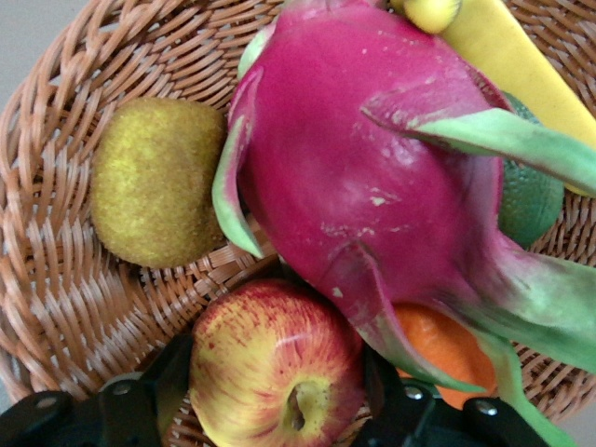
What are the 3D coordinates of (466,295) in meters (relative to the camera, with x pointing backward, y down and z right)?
(-0.118, 0.022, 0.054)

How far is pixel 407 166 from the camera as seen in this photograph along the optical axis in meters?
0.102

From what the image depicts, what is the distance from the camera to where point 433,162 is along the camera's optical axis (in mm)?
102

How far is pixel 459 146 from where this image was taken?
9.4 centimetres

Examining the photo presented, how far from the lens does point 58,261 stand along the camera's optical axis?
0.128 metres

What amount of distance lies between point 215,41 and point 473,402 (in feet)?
0.537

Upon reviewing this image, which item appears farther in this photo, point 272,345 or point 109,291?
point 109,291

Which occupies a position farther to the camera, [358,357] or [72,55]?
[358,357]

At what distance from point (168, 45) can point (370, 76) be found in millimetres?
85

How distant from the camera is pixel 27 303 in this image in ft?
0.380

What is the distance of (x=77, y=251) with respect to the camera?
136mm

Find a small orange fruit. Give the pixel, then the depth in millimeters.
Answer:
(442, 345), 143 millimeters

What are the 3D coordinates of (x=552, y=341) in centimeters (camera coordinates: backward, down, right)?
(-11.2, 3.6, 7.9)

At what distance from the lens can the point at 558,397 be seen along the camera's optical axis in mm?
178

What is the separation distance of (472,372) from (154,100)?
0.532 feet

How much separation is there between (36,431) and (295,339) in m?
0.077

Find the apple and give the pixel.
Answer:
[271,364]

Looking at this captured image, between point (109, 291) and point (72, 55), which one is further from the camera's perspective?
point (109, 291)

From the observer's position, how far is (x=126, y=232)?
0.413 ft
